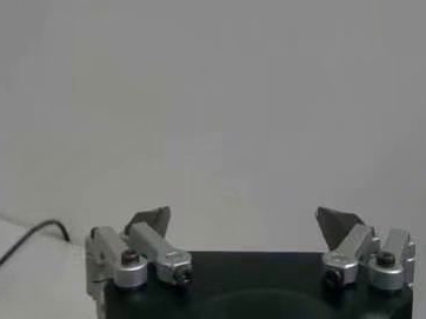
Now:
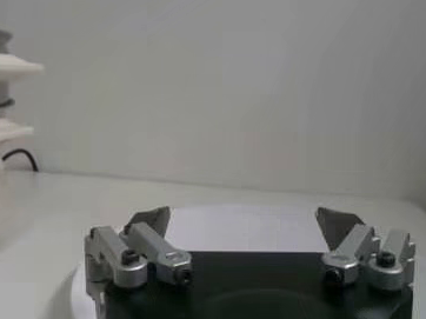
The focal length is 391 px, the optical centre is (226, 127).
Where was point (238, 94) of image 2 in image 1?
[296, 199]
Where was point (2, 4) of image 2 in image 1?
[45, 59]
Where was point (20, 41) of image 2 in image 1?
[60, 101]
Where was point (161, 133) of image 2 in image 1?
[200, 227]
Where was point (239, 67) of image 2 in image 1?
[300, 165]
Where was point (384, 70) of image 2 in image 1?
out of view
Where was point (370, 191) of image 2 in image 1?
out of view
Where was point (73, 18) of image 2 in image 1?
[112, 81]
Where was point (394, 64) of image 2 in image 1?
out of view
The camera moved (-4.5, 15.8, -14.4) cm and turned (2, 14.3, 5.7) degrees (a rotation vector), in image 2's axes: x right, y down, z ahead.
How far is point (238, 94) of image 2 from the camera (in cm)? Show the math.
In image 1: (296, 199)
Lens distortion: small
Corrected for the turn = (296, 199) rotated by (-2, -14.3, -5.7) degrees = (205, 210)
Shift in y = 210 − 94 = 116 px
Pixels from centre = 210 − 127 = 83 px
Depth = (focal length × move down − pixels from centre × move ahead) ÷ shift = (391 × 15.8 − 83 × (-14.4)) ÷ 116 = (6177.8 − (-1195.2)) ÷ 116 = 7373 ÷ 116 = 63.6 cm
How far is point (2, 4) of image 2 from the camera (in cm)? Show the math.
In image 1: (45, 59)
Lens distortion: small
Corrected for the turn = (45, 59) rotated by (-2, -14.3, -5.7) degrees = (-97, 89)
Shift in x = -97 − 2 = -99 px
Pixels from centre = -97 − 226 = -323 px
Depth = (focal length × move right − pixels from centre × move ahead) ÷ shift = (391 × (-4.5) − (-323) × (-14.4)) ÷ (-99) = (-1759.5 − 4651.2) ÷ (-99) = -6410.7 ÷ (-99) = 64.8 cm
